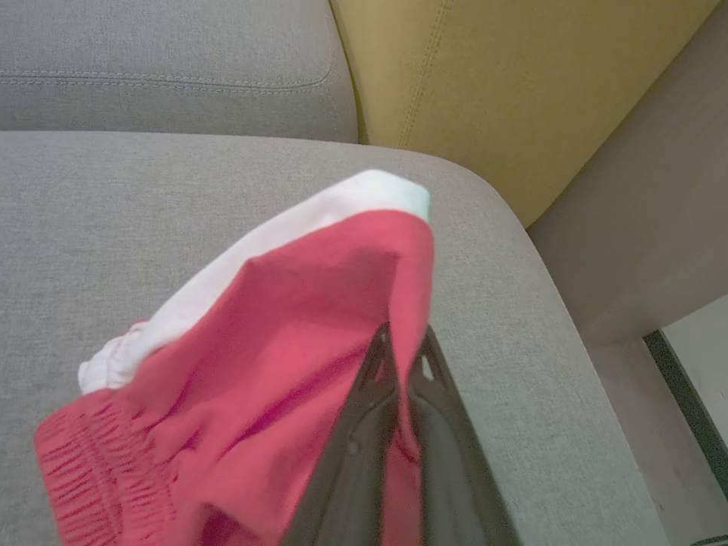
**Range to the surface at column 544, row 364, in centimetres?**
Approx. 23 centimetres

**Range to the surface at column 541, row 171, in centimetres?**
Approx. 47 centimetres

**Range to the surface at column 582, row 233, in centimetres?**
Approx. 55 centimetres

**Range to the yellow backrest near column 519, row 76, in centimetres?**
Approx. 36 centimetres

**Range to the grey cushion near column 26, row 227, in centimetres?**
Approx. 22 centimetres

